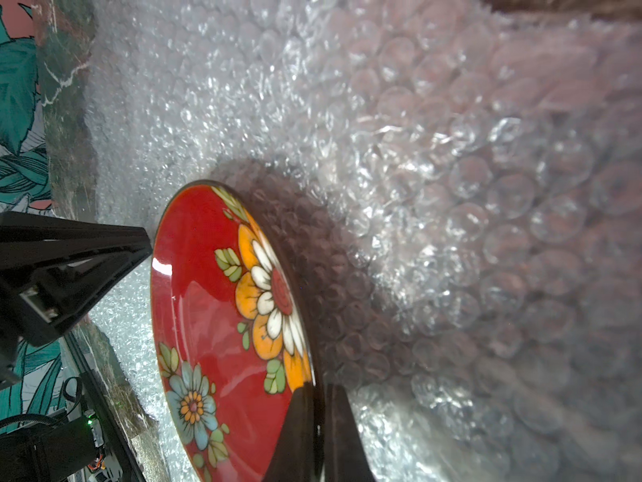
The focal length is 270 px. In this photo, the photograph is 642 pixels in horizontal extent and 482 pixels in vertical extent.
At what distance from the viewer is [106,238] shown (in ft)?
0.60

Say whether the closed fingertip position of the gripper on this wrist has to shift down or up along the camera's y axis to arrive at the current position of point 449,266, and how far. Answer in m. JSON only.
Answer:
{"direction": "up", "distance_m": 0.045}

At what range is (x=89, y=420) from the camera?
1.262 ft

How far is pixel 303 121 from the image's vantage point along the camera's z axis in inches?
4.50

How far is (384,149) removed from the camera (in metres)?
0.10

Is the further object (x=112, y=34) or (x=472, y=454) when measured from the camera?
(x=112, y=34)

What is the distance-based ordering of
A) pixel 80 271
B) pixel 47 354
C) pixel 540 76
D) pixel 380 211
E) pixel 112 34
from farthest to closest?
pixel 47 354, pixel 112 34, pixel 80 271, pixel 380 211, pixel 540 76

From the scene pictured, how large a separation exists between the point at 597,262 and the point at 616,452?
4.5 centimetres

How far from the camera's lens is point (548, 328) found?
2.90 inches

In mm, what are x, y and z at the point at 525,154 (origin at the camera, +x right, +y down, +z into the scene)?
(54, -21, 73)

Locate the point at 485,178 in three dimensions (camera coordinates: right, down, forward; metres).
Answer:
(0.047, -0.016, 0.079)

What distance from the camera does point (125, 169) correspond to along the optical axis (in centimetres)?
23.3

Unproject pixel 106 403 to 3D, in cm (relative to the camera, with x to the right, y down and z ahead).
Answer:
(-31.5, 22.2, 38.3)

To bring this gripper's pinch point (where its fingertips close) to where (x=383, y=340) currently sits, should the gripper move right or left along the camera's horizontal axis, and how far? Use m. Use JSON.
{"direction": "right", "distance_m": 0.025}

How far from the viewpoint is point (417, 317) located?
0.09 metres

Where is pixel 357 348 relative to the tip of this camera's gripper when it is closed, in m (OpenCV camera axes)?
(0.016, -0.012, 0.016)

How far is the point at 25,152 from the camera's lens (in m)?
0.46

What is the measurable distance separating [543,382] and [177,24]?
233 mm

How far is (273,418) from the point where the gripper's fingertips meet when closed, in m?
0.04

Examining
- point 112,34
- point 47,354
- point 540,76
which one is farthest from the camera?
point 47,354

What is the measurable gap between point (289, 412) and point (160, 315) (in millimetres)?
129

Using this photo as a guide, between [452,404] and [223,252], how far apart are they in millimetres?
114

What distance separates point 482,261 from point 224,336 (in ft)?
0.42

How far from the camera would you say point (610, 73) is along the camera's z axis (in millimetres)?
63

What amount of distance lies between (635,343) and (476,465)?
56 mm

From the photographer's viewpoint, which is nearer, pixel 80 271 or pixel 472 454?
pixel 472 454
